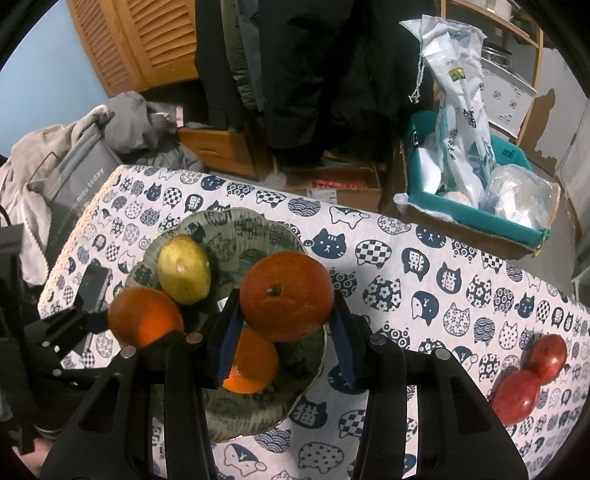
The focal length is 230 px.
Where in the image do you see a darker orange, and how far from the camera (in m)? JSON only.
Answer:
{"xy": [287, 295], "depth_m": 0.088}

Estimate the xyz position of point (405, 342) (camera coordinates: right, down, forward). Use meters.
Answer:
(0.115, 0.099, 0.180)

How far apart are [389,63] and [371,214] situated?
0.287m

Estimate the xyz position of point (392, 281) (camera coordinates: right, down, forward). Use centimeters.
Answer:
(10.6, 4.2, 20.5)

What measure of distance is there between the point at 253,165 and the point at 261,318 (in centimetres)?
70.9

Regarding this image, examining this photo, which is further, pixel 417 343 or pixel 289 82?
pixel 289 82

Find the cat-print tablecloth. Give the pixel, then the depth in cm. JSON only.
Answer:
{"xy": [424, 258], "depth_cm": 21.5}

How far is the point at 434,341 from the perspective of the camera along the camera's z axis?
18.0cm

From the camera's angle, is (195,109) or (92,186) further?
(195,109)

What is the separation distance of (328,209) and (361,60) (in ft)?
1.066

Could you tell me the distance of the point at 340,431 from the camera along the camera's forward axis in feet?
0.475

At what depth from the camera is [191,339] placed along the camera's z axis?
0.238ft

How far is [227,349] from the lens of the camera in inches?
3.11

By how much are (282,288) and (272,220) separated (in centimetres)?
19.2

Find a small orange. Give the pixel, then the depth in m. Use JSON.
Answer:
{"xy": [253, 363], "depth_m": 0.164}

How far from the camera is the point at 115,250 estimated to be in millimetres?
314

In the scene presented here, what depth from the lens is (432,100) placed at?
1.236 feet

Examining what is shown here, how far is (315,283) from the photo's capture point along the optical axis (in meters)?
0.093

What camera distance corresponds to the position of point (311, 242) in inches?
10.24

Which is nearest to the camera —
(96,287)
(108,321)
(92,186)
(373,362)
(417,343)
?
(373,362)
